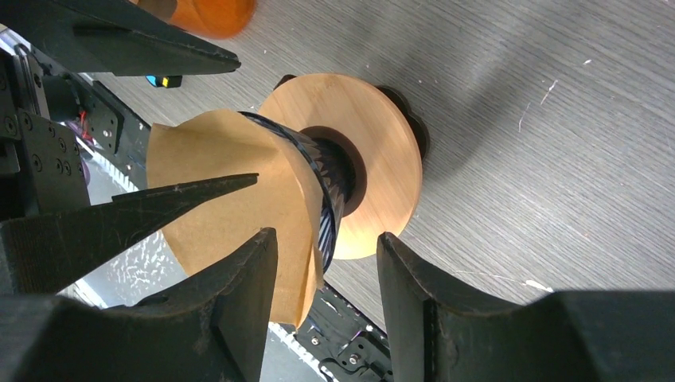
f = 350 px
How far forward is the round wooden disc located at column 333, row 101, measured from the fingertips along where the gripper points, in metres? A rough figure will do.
About 0.08 metres.

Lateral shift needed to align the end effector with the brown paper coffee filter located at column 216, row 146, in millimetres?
Left 49 millimetres.

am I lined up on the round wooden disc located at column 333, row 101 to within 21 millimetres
Yes.

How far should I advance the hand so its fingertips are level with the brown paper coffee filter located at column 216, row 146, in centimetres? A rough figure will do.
About 3 centimetres.

